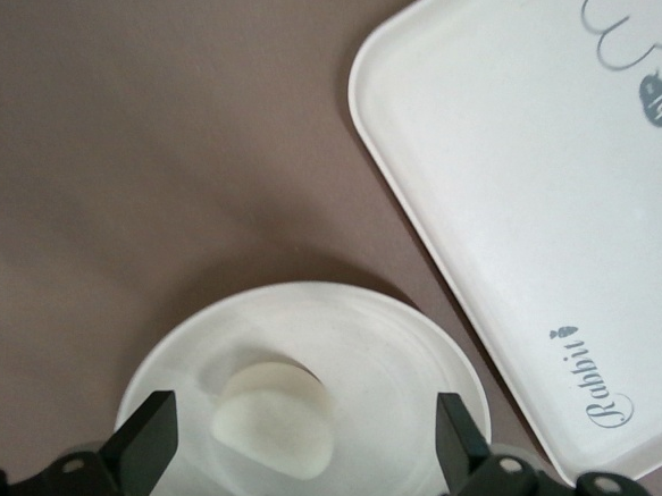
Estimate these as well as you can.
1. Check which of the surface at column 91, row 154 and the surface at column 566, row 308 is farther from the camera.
The surface at column 566, row 308 sits farther back.
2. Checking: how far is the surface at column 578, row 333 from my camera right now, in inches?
9.5 inches.
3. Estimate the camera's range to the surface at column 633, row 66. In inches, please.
About 8.2 inches.
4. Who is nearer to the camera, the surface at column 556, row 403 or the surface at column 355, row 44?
The surface at column 355, row 44 is nearer.
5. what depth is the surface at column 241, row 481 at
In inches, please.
Approximately 9.9 inches.
